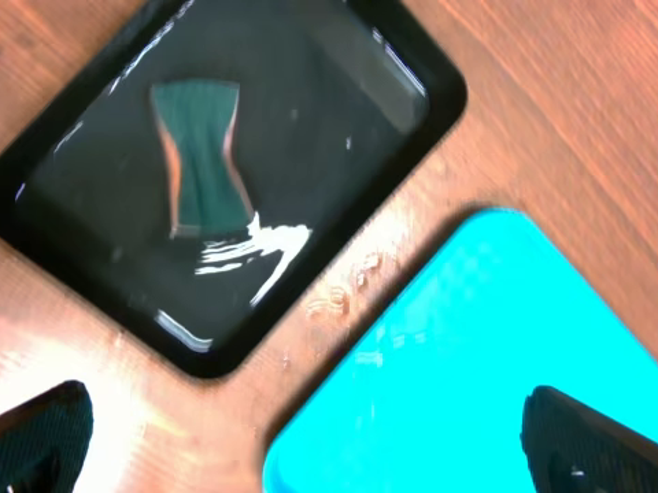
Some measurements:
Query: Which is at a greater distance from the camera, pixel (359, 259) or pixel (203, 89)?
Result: pixel (359, 259)
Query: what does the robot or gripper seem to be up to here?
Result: it looks like it's handling a sponge in a tray of water, maybe to wet it or pick it up.
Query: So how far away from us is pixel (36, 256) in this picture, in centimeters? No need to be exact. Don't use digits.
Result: twenty-seven centimetres
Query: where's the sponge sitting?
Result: it's in the black tray, which looks to have water in it.
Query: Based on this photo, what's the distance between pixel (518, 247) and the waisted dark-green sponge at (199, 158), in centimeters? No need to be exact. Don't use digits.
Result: twenty-six centimetres
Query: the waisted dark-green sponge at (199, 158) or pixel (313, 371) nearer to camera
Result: the waisted dark-green sponge at (199, 158)
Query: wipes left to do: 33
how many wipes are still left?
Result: 33 wipes left
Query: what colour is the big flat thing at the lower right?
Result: it's a bright cyan blue.
